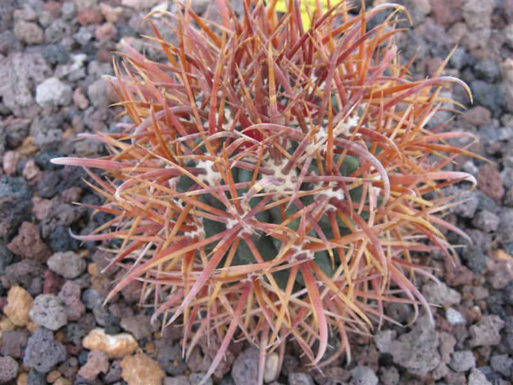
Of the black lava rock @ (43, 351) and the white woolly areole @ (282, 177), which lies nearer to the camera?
the white woolly areole
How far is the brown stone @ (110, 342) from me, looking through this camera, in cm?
approx. 29.4 cm
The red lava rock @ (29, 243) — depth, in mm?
approx. 310 mm
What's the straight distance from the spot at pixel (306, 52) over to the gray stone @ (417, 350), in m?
approx. 0.114 m
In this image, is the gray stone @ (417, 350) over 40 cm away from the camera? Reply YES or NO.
NO
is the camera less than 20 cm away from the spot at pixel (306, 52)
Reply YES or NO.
NO
